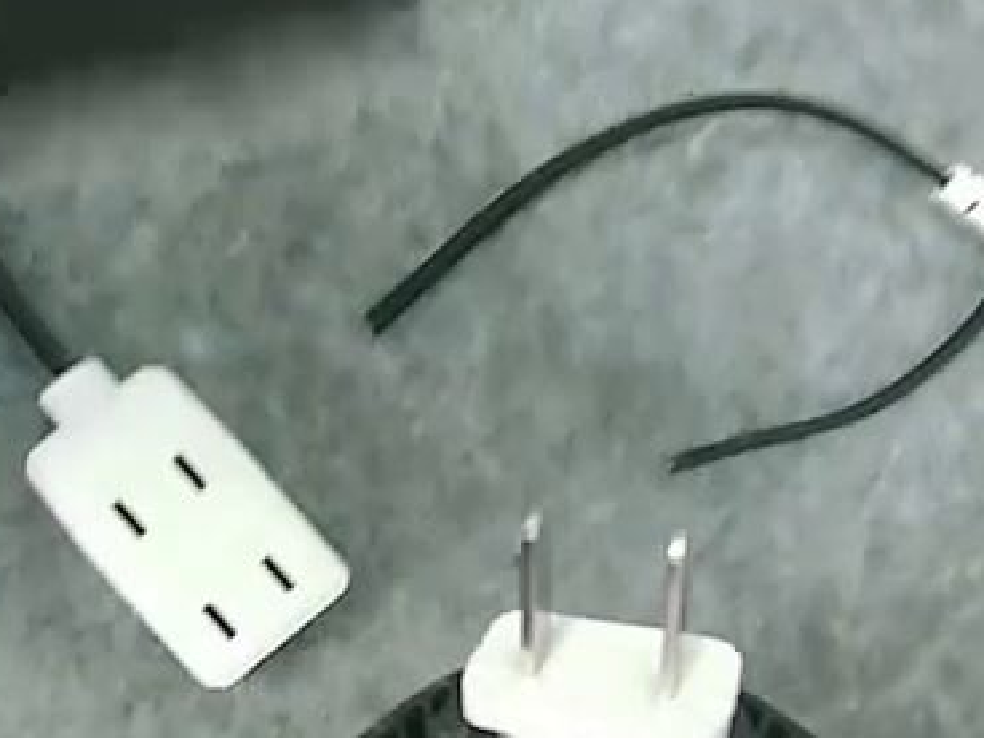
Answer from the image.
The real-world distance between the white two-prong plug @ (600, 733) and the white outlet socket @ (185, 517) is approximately 4.6 inches.
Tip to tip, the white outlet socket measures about 2.3 inches.
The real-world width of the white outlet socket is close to 1.3 inches.
